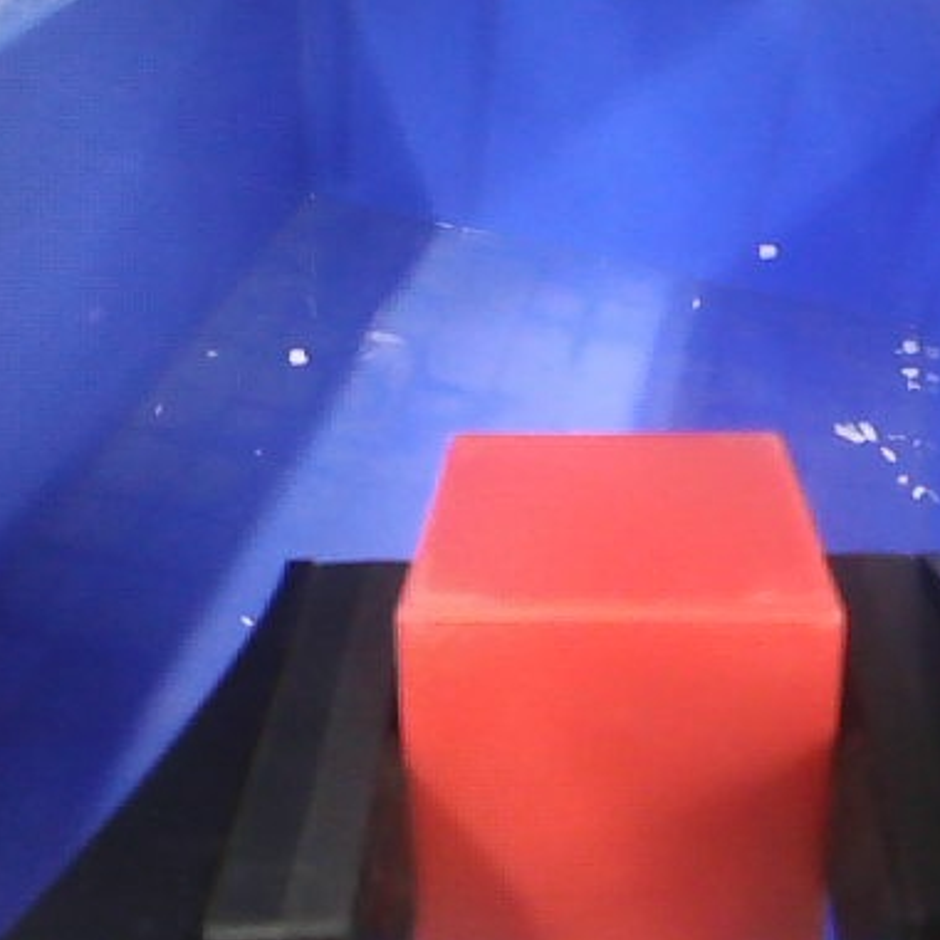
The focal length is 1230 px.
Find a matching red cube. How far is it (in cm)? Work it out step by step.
Pixel: (619, 661)
Edge pixels: (399, 688), (839, 688)
Size in pixels = 839 - 399 = 440 px
True size: about 3.3 cm
Distance from the camera = focal length * true size / size in pixels = 1230 * 3.3 / 440 = 9.2 cm
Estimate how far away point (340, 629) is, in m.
0.100
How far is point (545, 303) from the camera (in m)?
0.567
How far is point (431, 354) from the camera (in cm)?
52.6
